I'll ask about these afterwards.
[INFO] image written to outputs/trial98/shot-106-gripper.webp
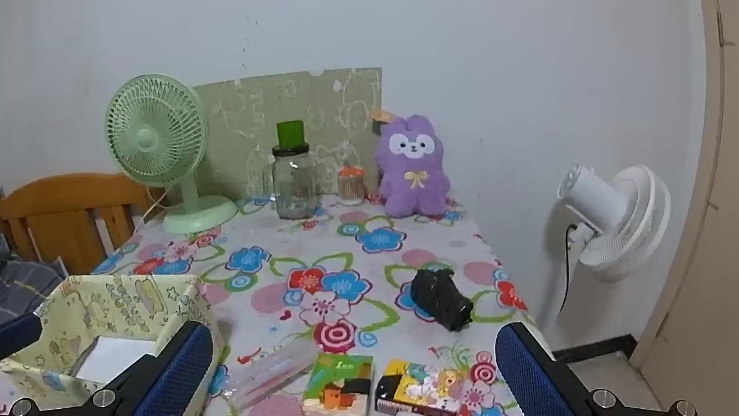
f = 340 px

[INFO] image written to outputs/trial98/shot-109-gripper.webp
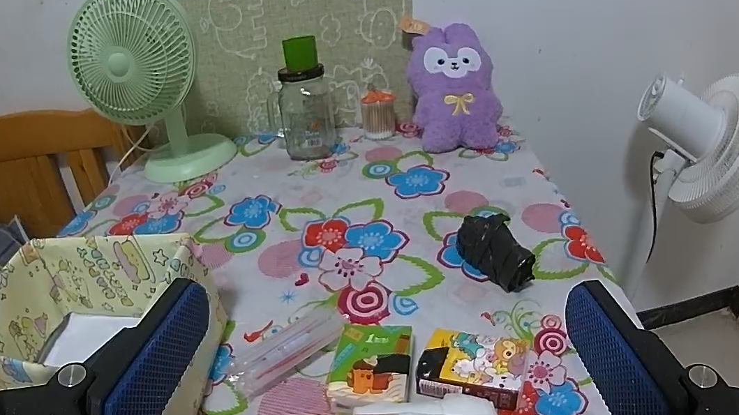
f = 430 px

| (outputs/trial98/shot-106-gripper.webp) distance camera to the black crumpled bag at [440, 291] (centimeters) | 37.8 |
